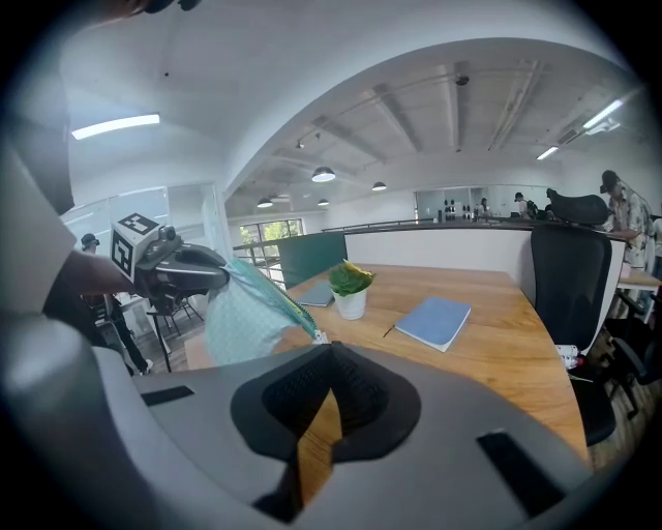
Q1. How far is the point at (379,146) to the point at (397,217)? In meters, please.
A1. 2.4m

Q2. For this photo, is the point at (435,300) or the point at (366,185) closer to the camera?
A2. The point at (435,300)

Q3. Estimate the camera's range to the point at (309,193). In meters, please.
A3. 5.3m

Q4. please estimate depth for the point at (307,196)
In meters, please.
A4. 5.3m

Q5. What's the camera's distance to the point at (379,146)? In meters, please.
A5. 3.9m

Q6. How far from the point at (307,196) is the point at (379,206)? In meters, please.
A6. 2.6m

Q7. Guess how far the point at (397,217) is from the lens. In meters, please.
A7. 5.1m

